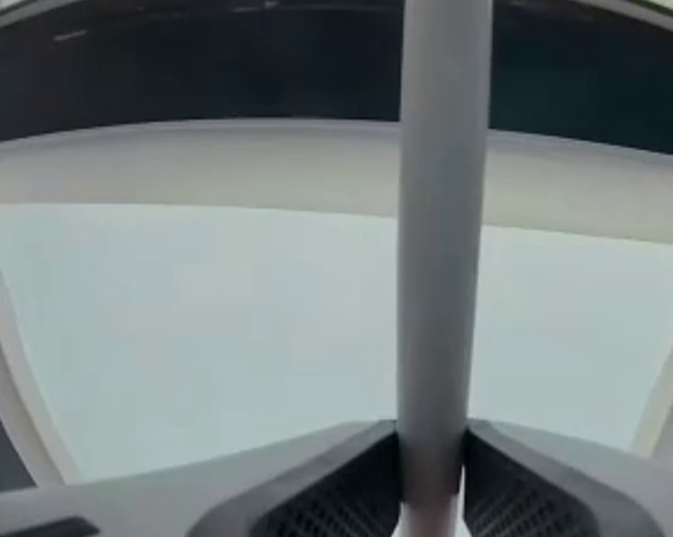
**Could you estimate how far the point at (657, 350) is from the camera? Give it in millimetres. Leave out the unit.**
278

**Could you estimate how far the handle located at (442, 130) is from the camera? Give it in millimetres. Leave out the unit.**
71

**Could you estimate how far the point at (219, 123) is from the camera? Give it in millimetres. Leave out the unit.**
213

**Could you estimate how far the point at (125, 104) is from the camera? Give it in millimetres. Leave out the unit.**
215

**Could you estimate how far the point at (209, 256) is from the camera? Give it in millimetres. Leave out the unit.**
311

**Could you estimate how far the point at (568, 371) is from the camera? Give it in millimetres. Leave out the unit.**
302

